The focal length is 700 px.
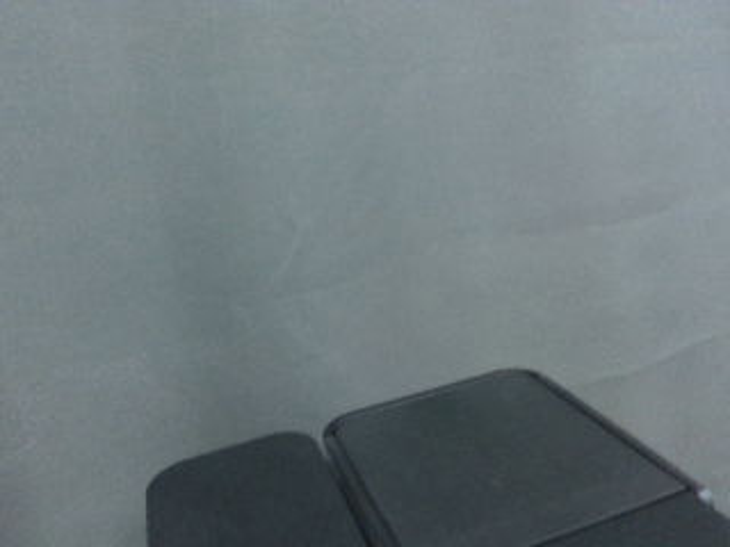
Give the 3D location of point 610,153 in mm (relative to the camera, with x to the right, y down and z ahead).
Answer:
(189, -96, 568)

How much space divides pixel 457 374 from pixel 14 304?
1.010 ft

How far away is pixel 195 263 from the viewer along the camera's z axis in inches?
17.69

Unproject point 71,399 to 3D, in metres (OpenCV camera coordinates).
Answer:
(-0.187, 0.078, 0.431)

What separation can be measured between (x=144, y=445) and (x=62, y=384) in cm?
6.6

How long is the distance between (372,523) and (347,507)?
0.57 inches

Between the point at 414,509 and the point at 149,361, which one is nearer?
the point at 414,509

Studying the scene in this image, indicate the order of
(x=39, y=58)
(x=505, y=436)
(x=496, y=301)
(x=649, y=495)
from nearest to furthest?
(x=649, y=495) < (x=505, y=436) < (x=39, y=58) < (x=496, y=301)

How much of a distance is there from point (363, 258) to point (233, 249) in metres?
0.091

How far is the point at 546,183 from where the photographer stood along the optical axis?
0.551 m

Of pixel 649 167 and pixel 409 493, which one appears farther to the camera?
pixel 649 167

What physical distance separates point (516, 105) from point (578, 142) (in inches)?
2.43

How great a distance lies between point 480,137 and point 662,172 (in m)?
0.175

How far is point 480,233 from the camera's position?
537mm

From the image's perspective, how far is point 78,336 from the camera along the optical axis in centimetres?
42.8

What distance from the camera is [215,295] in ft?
1.495

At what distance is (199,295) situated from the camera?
0.453 meters

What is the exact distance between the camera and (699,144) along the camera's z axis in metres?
0.603

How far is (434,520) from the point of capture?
262mm

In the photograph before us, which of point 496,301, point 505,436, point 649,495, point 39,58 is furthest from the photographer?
point 496,301

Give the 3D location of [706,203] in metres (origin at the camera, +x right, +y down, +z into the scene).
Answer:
(0.288, -0.060, 0.615)

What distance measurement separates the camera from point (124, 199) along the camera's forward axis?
429mm

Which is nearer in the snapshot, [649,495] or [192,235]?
[649,495]
